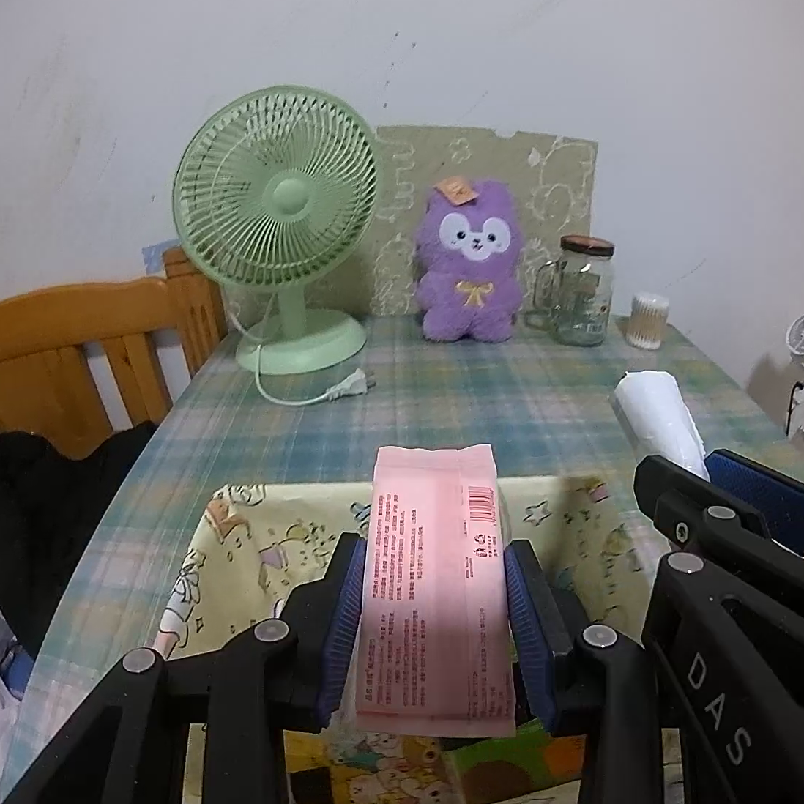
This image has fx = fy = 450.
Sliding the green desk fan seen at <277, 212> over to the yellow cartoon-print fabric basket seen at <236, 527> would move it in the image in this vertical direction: down.
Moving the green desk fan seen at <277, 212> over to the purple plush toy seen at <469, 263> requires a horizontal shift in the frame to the right.
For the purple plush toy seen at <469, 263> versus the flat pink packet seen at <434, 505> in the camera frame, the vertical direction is up.
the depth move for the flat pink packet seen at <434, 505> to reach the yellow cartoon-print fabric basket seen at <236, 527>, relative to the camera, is farther
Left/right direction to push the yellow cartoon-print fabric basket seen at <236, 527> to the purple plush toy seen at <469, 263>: right.
